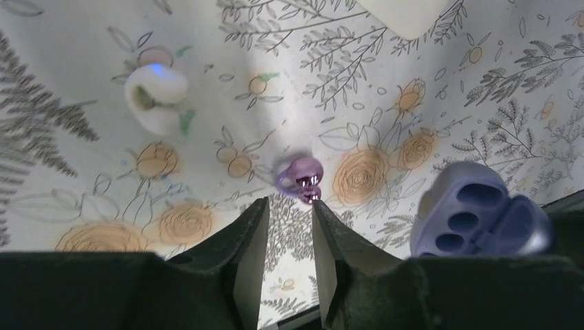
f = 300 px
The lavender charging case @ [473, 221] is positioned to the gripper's right.
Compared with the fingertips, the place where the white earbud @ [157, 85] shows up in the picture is higher.
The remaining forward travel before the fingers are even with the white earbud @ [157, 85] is 1.2 centimeters.
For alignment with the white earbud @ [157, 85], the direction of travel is left.
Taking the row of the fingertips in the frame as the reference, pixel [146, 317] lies below it.
